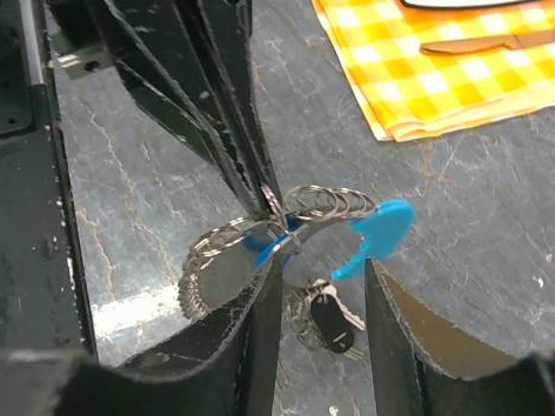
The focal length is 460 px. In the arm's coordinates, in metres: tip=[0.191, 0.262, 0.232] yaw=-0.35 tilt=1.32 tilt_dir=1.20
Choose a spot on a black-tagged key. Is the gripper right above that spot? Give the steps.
Black-tagged key: pixel (338, 335)
Going straight down, the gripper lands at: (293, 361)
Error right in the image ~ 0.033 m
Error up in the image ~ 0.018 m
Image right, in the arm's axes = (cos(yaw), sin(yaw)) = (cos(-0.35), sin(-0.35)) = (0.939, -0.343)
Image up, in the arm's axes = (-sin(yaw), cos(yaw)) = (0.343, 0.939)
Move = error right * image right + error up * image up = 0.033 * (0.939, -0.343) + 0.018 * (0.343, 0.939) = (0.037, 0.006) m
Target = tip + move = (0.191, 0.262) + (0.037, 0.006) = (0.228, 0.268) m
Distance to move = sqrt(0.037**2 + 0.006**2) = 0.037 m
Lined up (within 0.02 m)? 0.037 >= 0.02, so no
